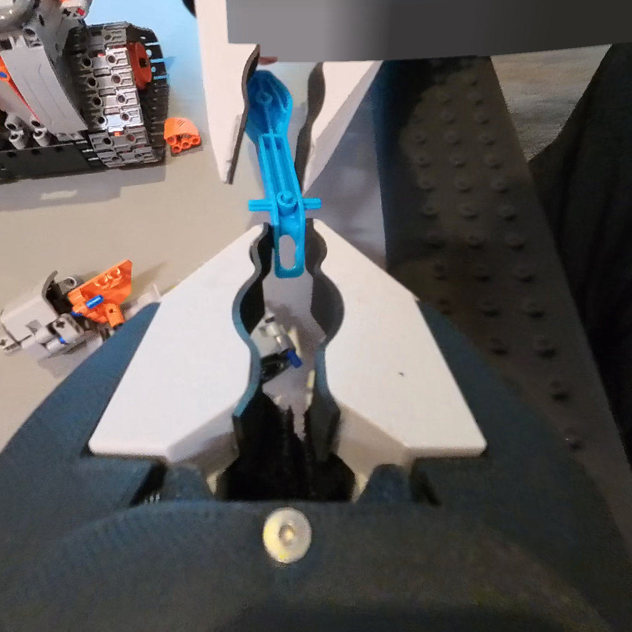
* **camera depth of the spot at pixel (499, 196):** 9.8 inches.
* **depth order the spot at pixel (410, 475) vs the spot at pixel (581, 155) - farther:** The spot at pixel (581, 155).
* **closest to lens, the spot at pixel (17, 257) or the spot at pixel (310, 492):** The spot at pixel (310, 492).
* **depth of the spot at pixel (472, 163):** 10.2 inches.
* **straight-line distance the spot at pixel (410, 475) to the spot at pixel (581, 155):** 10.0 inches.
